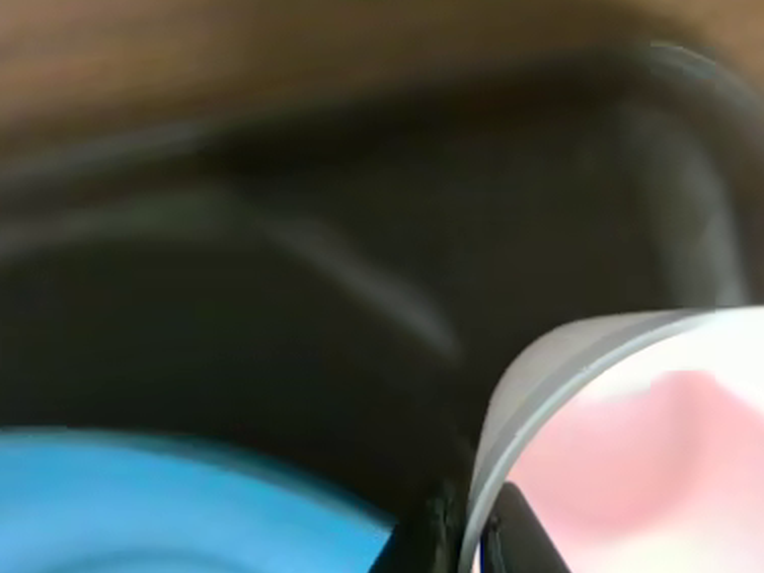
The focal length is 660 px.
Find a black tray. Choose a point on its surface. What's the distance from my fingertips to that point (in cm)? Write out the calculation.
Where the fingertips would meet: pixel (454, 514), depth ~ 9.5 cm
Black tray: pixel (268, 284), depth ~ 15.9 cm
Ahead = object depth - fingertip depth = 15.9 - 9.5 = 6.4 cm
Right of the fingertips ~ -4.5 cm
Down from the fingertips ~ -3.3 cm
Straight-line distance = sqrt(ahead**2 + right**2 + down**2) = sqrt(6.4**2 + (-4.5)**2 + (-3.3)**2) = 8.5 cm
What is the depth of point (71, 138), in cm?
15.2
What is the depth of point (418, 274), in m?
0.162
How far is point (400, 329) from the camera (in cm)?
16.3
